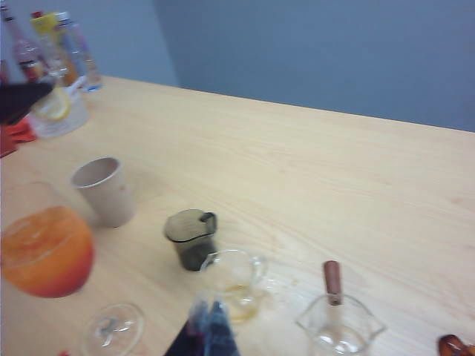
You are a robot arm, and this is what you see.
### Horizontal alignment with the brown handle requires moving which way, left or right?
Right.

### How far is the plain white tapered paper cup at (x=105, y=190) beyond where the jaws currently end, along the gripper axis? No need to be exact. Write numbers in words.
Thirty-four centimetres.

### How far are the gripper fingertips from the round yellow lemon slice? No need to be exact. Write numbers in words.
Forty-four centimetres.

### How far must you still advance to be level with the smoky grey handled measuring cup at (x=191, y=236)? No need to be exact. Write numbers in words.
Twenty-seven centimetres.

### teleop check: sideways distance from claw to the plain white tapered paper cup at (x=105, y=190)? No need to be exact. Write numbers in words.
Left: twenty centimetres.

